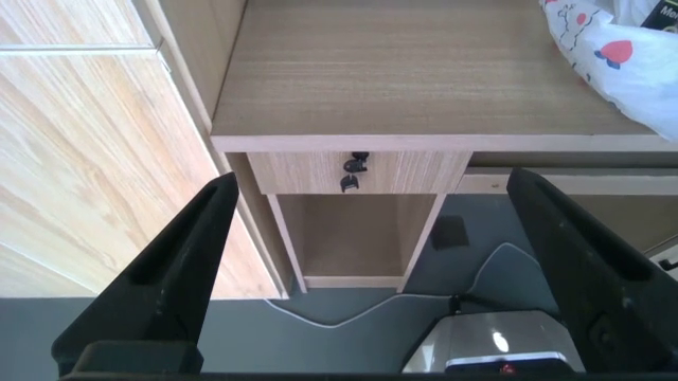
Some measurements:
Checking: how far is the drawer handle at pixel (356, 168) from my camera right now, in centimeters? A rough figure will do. roughly 44 centimeters
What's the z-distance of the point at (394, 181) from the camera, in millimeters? roughly 506 millimeters
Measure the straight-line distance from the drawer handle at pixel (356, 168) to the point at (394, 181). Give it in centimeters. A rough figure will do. roughly 9 centimeters
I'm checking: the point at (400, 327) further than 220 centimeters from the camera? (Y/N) N
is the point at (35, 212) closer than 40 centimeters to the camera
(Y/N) N
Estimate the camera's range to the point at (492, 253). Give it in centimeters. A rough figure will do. roughly 109 centimeters
